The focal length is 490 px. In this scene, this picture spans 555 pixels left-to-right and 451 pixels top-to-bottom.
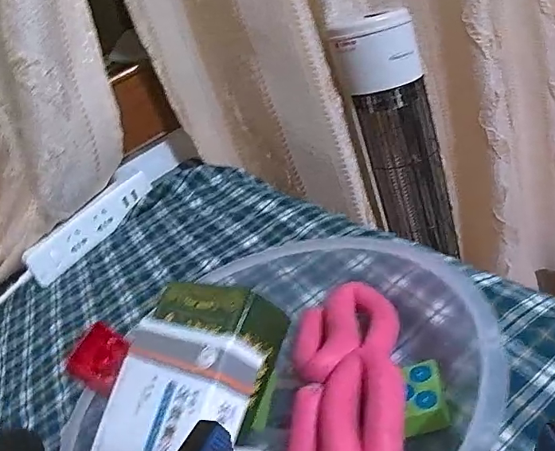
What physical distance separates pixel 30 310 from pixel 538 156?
1.010 metres

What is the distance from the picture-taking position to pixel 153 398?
17.6 cm

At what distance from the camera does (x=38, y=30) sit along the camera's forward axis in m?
0.460

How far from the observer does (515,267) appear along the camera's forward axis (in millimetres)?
973

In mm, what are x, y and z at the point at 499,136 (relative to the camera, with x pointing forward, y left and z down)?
(809, -389, -169)

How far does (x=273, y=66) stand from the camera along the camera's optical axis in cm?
58.9

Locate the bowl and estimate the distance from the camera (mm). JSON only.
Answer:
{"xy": [488, 356], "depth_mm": 169}

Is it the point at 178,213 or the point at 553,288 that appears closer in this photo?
the point at 178,213

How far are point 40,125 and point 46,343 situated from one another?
0.229 metres

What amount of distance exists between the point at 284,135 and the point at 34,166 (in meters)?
0.318

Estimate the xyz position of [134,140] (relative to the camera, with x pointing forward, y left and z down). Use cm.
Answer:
(67.7, 20.7, -12.3)

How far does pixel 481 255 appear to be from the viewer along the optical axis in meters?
0.958

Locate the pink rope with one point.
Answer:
[345, 436]

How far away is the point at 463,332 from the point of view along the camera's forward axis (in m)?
0.225

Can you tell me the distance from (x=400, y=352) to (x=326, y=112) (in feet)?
1.368

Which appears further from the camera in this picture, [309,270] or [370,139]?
[370,139]

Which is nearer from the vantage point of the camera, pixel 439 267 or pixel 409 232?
pixel 439 267

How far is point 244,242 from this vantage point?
408 millimetres

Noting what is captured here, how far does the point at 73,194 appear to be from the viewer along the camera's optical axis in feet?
1.766
